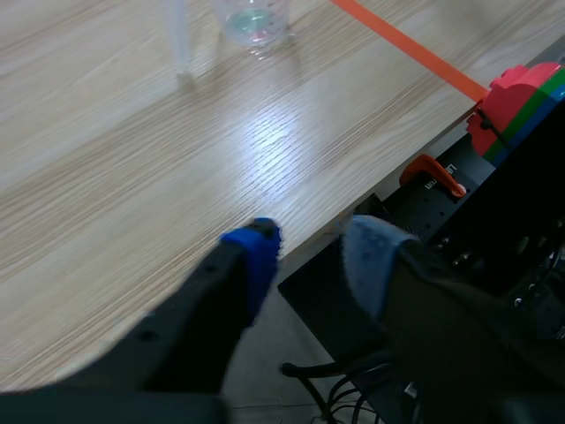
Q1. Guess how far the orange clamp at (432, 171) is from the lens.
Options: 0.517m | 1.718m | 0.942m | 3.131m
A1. 0.517m

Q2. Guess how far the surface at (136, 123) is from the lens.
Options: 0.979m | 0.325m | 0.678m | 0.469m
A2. 0.325m

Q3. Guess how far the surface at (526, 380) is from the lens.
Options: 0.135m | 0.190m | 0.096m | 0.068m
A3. 0.068m

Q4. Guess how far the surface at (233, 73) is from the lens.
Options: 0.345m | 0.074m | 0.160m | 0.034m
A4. 0.345m

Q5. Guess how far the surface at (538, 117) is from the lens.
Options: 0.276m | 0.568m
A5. 0.276m

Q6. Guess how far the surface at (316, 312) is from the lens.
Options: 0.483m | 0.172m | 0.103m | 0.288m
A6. 0.483m

